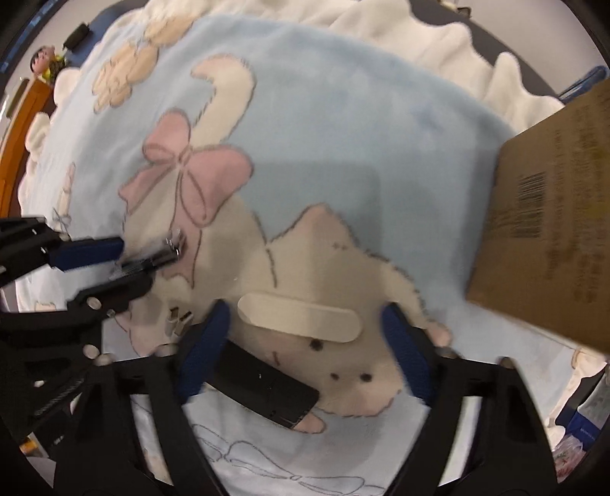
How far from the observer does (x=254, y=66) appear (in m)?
0.12

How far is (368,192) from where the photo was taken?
12.0 centimetres

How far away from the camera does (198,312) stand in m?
0.12

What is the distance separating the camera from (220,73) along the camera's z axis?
124mm

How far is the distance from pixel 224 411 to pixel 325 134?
18.5 centimetres

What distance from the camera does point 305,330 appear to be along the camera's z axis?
114mm

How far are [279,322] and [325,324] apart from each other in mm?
24

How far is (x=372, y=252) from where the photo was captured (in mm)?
119

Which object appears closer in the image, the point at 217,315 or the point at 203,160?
the point at 217,315

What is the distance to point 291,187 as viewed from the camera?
12.2 centimetres

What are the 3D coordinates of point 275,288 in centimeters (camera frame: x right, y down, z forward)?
(-1.6, 2.5, 12.2)

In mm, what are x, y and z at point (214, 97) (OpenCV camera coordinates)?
(-59, -93, 124)

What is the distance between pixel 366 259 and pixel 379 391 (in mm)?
83

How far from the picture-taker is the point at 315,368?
4.71 inches

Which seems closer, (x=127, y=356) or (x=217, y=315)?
(x=217, y=315)

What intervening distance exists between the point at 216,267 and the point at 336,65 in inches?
5.77

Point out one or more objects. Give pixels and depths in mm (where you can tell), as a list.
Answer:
- black rectangular box (266, 385): 112 mm
- brown cardboard box (552, 248)
- cream flat strip (300, 318): 114 mm
